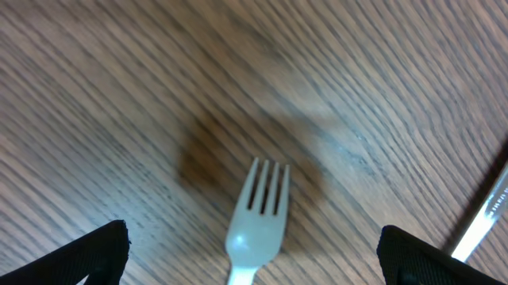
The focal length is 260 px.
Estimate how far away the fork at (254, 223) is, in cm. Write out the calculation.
True size: about 2.6 cm
Edges: (232, 218), (283, 231)
Apparent size = sqrt((283 - 232)^2 + (231 - 218)^2) = 53 px
Depth = focal length * true size / apparent size = 260 * 2.6 / 53 = 12.8 cm
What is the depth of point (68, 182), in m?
0.121
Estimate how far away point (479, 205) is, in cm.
13.7
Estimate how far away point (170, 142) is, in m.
0.121
